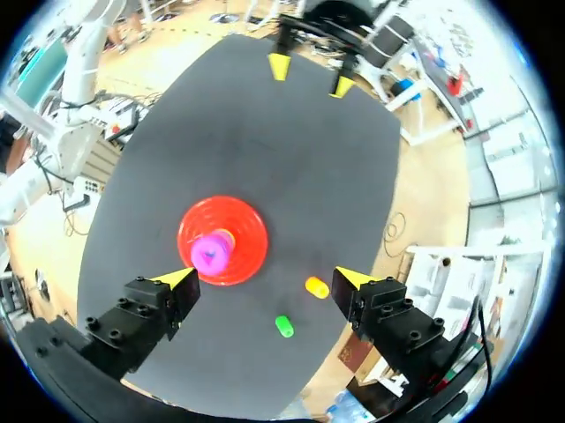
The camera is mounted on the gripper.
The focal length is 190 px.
The distance from the camera to pixel column 244, row 184 comes out to 36.9cm.
The distance separating pixel column 410, row 243 and pixel column 352, row 294 is roughly 174.6cm.
The distance from the camera to pixel column 357, row 261 is 40.0cm.
distance from pixel column 387, row 230 to pixel column 357, row 261 is roughly 113.6cm
In this image, pixel column 387, row 230 is behind pixel column 294, row 132 by roughly 87.6cm.
Measured from the camera, the closer of pixel column 227, row 290 and pixel column 410, row 243 is pixel column 227, row 290.
A string stretched from pixel column 244, row 184 to pixel column 227, row 290 would measure 21.8cm.
